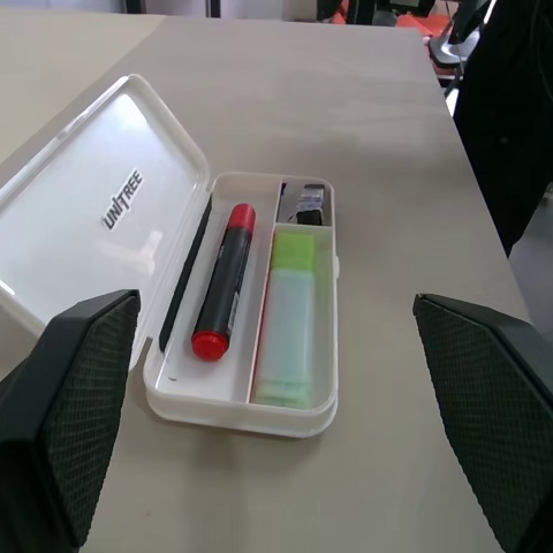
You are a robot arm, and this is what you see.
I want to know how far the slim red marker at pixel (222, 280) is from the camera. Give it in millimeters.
Around 246 millimeters.
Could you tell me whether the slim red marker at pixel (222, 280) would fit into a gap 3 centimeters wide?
yes
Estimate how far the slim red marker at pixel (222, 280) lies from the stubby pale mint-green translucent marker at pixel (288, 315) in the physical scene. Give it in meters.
Approximately 0.04 meters.
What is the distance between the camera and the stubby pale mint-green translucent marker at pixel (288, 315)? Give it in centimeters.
About 24 centimeters.
